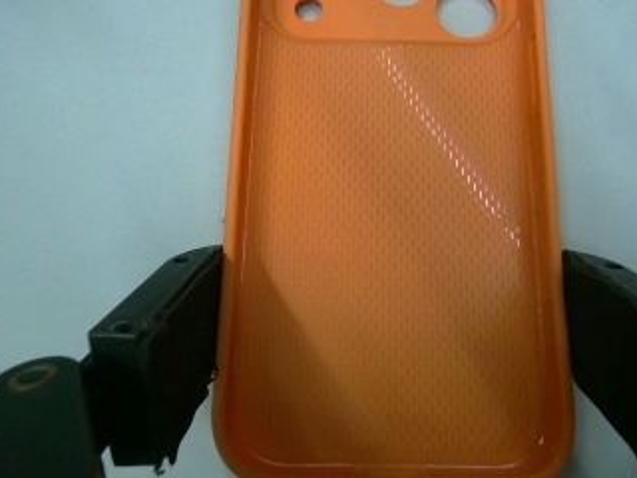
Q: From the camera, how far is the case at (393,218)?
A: Close to 93 millimetres.
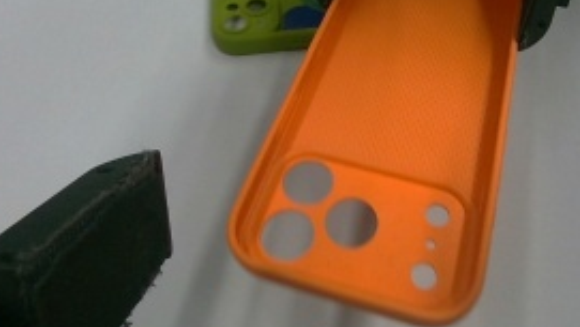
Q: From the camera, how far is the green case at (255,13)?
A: Close to 279 millimetres.
